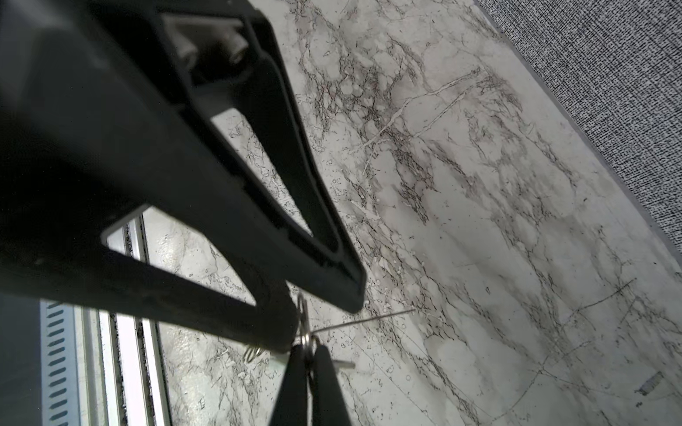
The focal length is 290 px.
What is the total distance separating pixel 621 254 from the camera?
1.531ft

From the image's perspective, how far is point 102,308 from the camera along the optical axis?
2.56 inches

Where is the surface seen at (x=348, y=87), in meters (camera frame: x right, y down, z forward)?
(0.011, -0.210, 0.511)

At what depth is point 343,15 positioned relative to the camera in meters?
0.569

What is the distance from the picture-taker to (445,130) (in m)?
0.504

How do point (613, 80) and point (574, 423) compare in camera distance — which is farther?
point (613, 80)

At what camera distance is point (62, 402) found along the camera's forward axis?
0.319 metres

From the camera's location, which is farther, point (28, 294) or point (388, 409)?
point (388, 409)

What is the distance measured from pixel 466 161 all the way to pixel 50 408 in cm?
62.9

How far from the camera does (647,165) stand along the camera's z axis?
0.501 meters

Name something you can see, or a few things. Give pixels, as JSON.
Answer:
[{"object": "keyring", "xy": [304, 333]}]

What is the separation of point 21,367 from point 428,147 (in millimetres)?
612

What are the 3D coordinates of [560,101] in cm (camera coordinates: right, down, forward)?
(40.1, -19.5, 57.4)

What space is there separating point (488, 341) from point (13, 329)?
0.596 meters

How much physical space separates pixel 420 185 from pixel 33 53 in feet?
1.512

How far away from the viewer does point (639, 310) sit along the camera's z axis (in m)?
0.442

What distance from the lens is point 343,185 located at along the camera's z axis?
1.475ft

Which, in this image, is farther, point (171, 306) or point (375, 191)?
point (375, 191)
